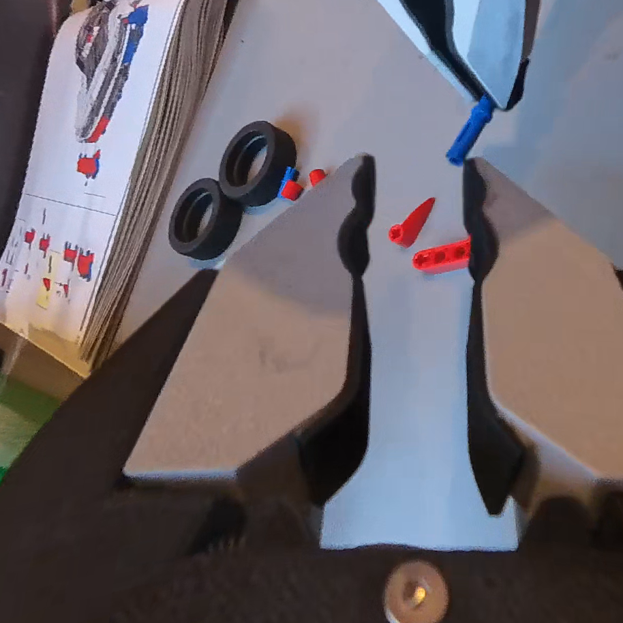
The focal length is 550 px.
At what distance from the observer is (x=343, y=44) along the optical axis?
0.867 ft

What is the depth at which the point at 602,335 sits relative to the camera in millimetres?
76

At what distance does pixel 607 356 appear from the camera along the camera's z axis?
0.074m

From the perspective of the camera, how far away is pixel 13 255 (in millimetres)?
473
